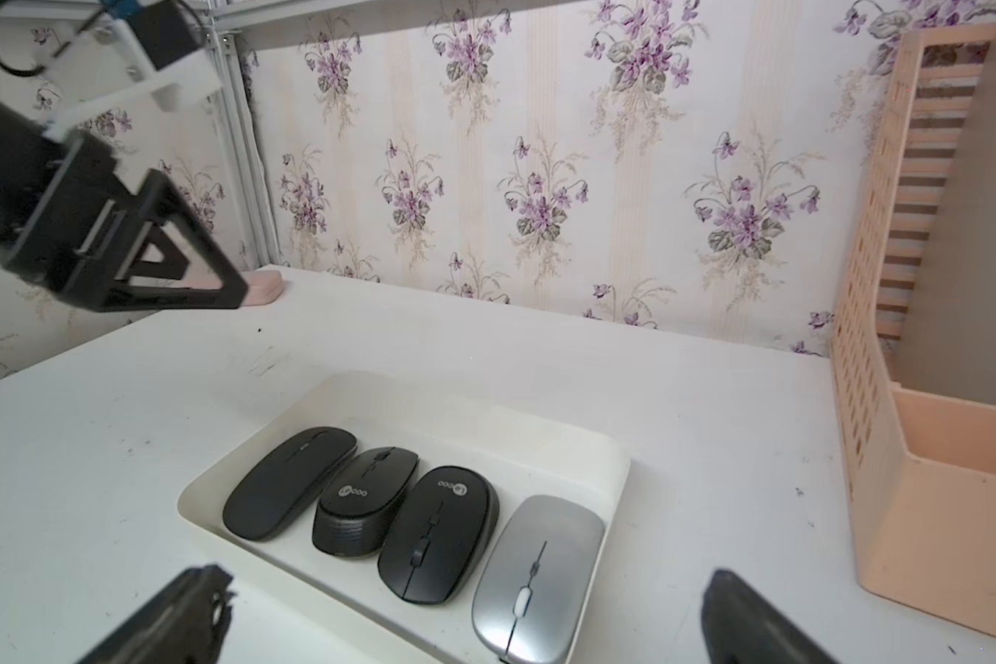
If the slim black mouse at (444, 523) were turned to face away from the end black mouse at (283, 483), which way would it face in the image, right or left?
right
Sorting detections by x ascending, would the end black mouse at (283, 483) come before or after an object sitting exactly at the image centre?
before
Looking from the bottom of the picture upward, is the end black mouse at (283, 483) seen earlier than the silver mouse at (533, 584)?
no
